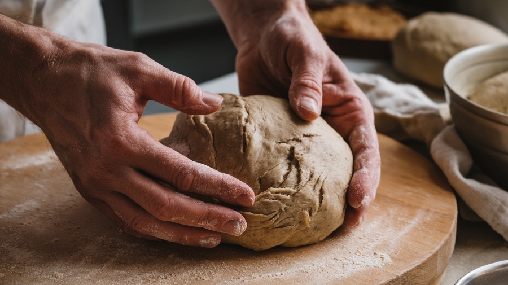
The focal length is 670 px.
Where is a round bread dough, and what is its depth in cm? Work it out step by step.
Position in the image: (273, 166)
Edge pixels: (180, 114), (341, 222)
Span in pixels = √((341 − 180)² + (222 − 114)²) = 194 px
True span ≈ 17.5 cm
Depth = focal length × true span / span in pixels = 670 × 17.5 / 194 = 60.4 cm
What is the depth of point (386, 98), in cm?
85.8
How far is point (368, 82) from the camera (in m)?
0.886
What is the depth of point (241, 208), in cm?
58.3
